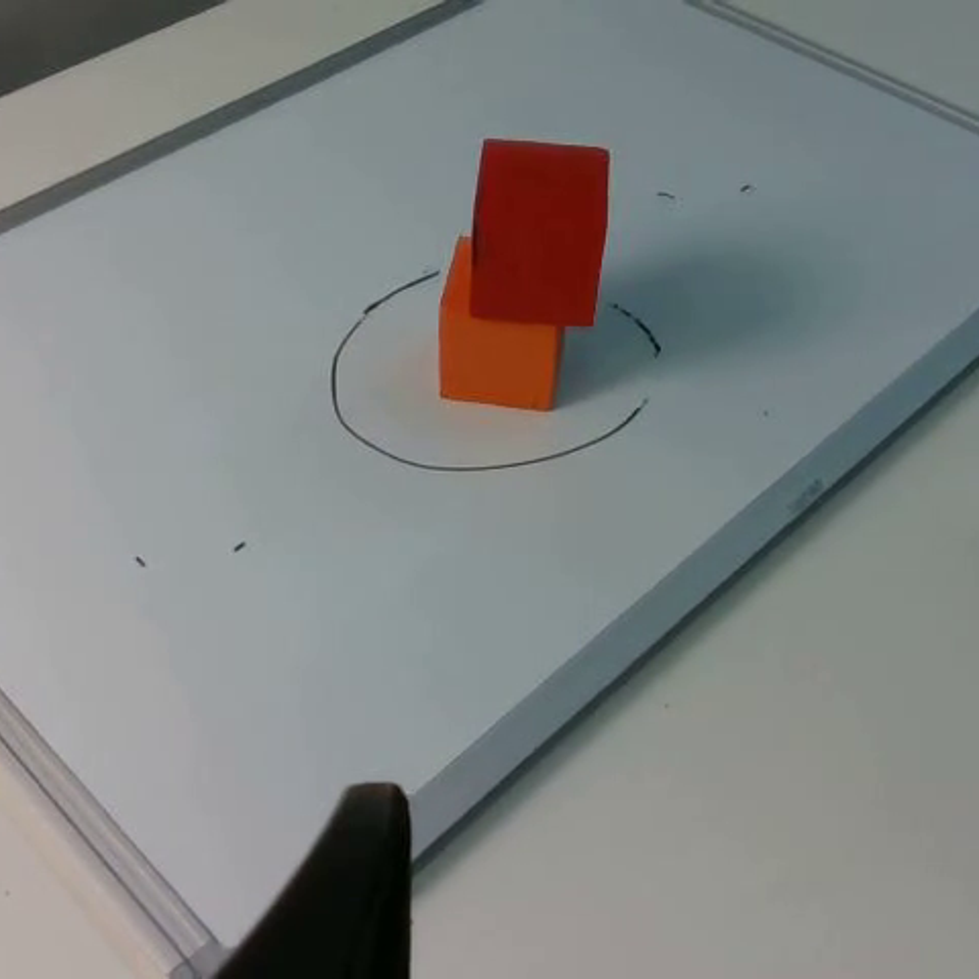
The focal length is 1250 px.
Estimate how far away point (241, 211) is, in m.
0.628
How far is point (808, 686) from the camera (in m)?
0.453
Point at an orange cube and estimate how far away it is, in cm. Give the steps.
Position in the image: (496, 355)
Edges: (440, 318), (562, 329)
Size in pixels = √((562 - 440)² + (329 - 318)²) = 122 px
True size ≈ 4.9 cm
Distance from the camera = focal length × true size / size in pixels = 1250 × 4.9 / 122 = 50.2 cm
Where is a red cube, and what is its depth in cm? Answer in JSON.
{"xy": [539, 227], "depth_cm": 46.7}
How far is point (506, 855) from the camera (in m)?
0.410
